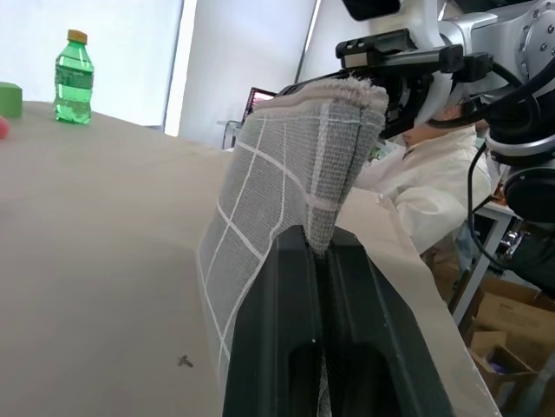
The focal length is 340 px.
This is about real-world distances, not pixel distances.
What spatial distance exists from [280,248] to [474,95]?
0.841 ft

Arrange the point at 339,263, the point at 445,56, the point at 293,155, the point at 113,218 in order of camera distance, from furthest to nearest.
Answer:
the point at 113,218 > the point at 445,56 > the point at 293,155 > the point at 339,263

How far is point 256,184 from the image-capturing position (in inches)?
6.04

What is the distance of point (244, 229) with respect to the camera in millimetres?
154

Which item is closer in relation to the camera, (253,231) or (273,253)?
(273,253)

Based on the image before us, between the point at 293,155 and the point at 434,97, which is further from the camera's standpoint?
the point at 434,97

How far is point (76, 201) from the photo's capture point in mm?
314

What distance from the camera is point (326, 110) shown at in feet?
0.26

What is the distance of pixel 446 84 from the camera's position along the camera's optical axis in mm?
222

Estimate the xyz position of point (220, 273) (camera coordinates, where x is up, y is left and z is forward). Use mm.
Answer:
(-33, 30, 176)

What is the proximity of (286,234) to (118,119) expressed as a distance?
31.90 inches

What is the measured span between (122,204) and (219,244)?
0.19 m

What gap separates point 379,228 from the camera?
0.48m

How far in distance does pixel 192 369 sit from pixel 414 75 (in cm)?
20.6

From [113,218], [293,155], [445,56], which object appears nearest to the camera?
[293,155]

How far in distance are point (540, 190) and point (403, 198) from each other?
0.52 m

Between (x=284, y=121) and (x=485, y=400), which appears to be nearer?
(x=284, y=121)

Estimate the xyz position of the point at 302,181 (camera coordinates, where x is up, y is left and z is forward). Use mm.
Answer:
(8, -6, 93)

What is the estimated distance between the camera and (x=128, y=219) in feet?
0.99

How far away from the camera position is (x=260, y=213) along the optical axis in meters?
0.14

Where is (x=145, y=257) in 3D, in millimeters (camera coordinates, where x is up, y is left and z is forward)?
(-35, 98, 250)

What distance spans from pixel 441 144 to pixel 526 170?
62.1 cm

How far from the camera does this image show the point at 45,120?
2.049 ft
